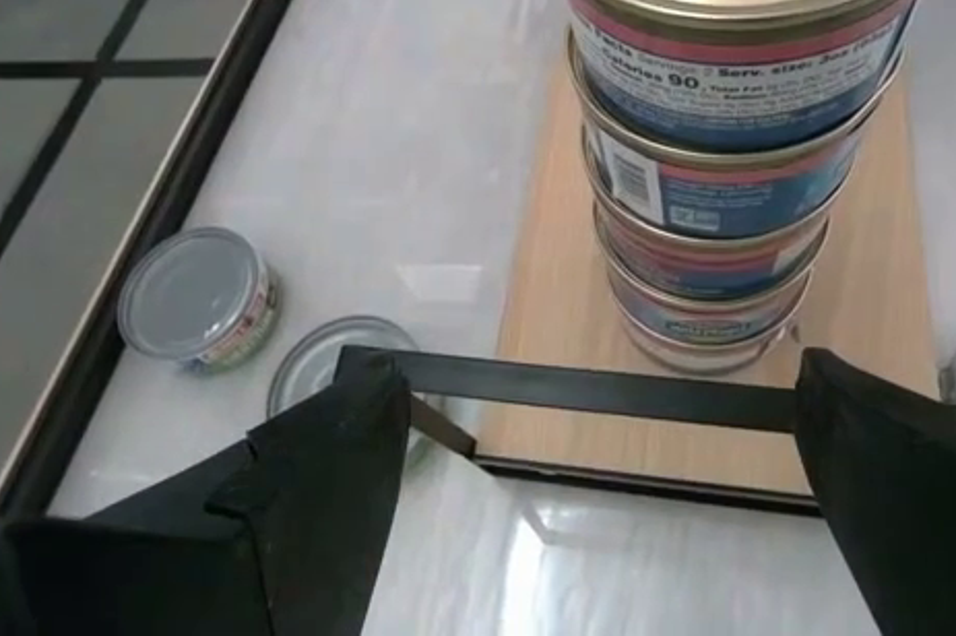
Would the silver lid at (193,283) be right of centre in a horizontally flipped copy of this image?
(a) yes
(b) no
Answer: (a) yes
To bring the silver lid within the gripper's grasp, should the gripper travel toward the camera image's right side?
(a) no
(b) yes
Answer: (a) no
